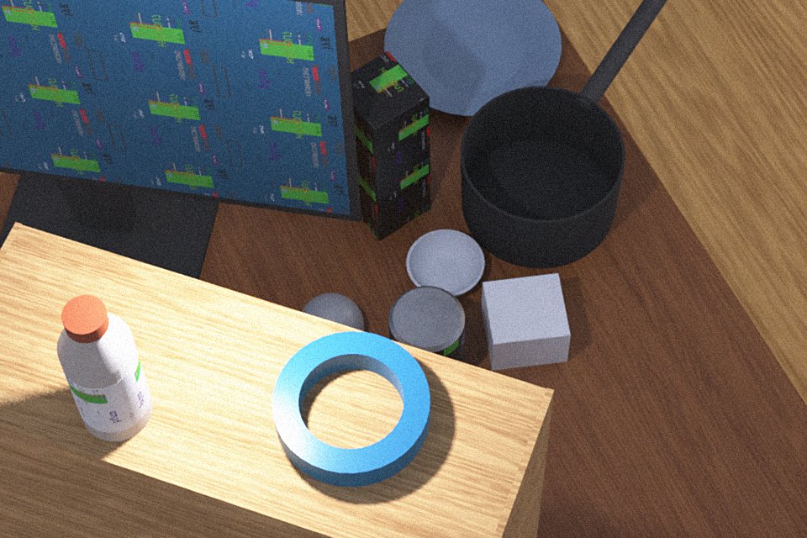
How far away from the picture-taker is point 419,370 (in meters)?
1.304

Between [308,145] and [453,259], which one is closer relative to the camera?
[308,145]

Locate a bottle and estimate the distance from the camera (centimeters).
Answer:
[103, 370], 121.8 centimeters

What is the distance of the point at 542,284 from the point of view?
1815 millimetres

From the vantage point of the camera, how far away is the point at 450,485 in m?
1.283

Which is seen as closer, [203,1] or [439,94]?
[203,1]

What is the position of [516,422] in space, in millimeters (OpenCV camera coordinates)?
(82, 111, 1307)

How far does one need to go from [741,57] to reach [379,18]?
59.3 cm

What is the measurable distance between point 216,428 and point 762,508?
0.665m

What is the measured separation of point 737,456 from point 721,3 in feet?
4.466

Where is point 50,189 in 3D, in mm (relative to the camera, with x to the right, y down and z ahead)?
(-380, -86, 1942)

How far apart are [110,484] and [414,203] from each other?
2.126 feet

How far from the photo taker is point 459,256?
1.893 m

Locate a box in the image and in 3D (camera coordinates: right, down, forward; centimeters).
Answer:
(525,321), at (12.2, 5.2, 179.4)

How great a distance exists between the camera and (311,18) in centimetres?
152.1

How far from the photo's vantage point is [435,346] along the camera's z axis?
1.723 metres

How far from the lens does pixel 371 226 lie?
6.254 feet

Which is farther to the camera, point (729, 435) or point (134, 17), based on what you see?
point (729, 435)

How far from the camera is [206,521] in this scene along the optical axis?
133.1 cm
